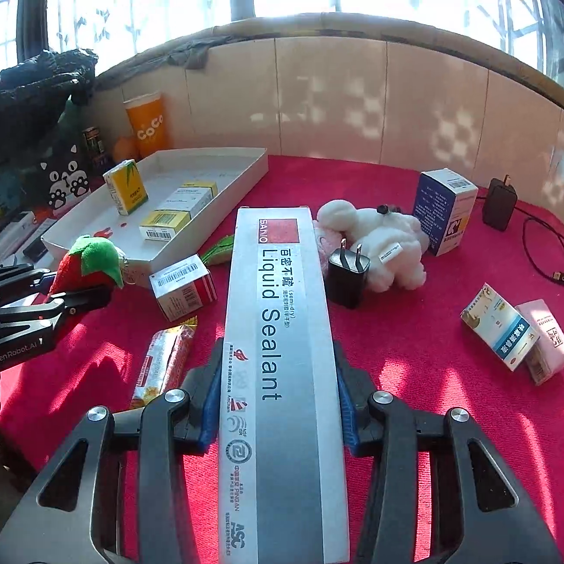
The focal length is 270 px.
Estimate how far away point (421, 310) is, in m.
0.206
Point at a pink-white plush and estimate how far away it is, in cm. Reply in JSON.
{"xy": [380, 247], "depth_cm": 20.0}
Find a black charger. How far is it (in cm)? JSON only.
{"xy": [348, 274], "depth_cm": 19.4}
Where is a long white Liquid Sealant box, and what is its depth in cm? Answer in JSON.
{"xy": [281, 347], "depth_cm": 10.0}
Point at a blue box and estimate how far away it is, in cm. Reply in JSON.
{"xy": [445, 209], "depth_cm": 21.9}
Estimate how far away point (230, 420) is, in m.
0.080
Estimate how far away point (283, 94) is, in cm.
40.8
